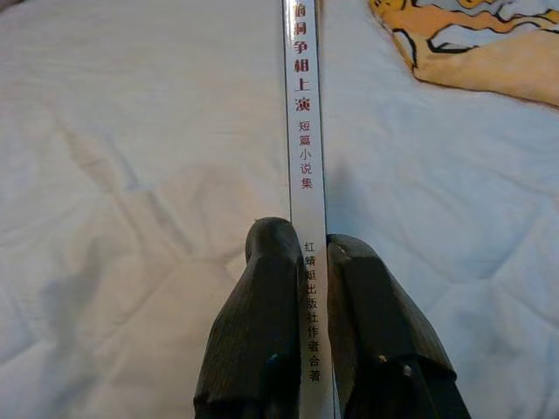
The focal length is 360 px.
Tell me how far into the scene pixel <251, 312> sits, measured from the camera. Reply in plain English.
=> It's about 6.3 centimeters away.
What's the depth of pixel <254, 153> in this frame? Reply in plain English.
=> Its depth is about 34.8 centimeters.
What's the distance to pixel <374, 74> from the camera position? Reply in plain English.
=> Its depth is about 43.6 centimeters.
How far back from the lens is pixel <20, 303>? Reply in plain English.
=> It's about 25.2 centimeters away.
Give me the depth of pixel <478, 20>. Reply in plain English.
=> Around 48.8 centimeters.
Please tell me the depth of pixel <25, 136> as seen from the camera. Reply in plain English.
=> Looks like 40.1 centimeters.
